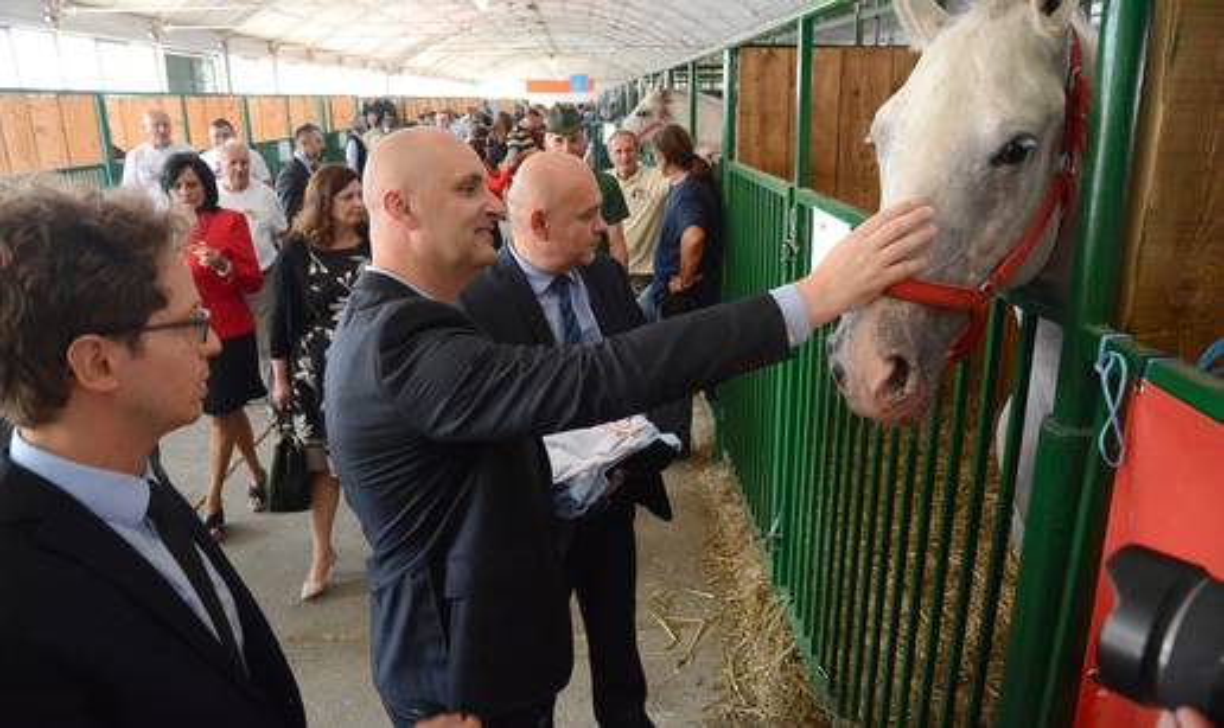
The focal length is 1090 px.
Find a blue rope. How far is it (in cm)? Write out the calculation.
Position in the image: (1111, 399)
Edges: (1111, 335), (1113, 468)
Apparent size = √((1113 - 1111)² + (468 - 335)²) = 133 px
Actual size ≈ 18.5 cm
Depth = focal length · actual size / apparent size = 1090 · 18.5 / 133 = 151.6 cm
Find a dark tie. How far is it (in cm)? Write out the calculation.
Position in the image: (190, 563)
Edges: (150, 482), (243, 669)
Apparent size = √((243 - 150)² + (669 - 482)²) = 209 px
Actual size ≈ 31.0 cm
Depth = focal length · actual size / apparent size = 1090 · 31.0 / 209 = 161.7 cm
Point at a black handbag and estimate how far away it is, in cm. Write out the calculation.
Position in the image: (288, 473)
Edges: (285, 416), (290, 511)
Apparent size = √((290 - 285)² + (511 - 416)²) = 95 px
Actual size ≈ 30.6 cm
Depth = focal length · actual size / apparent size = 1090 · 30.6 / 95 = 351.1 cm
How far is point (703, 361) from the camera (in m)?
1.62
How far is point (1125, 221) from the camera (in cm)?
151.1
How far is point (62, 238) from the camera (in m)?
1.47
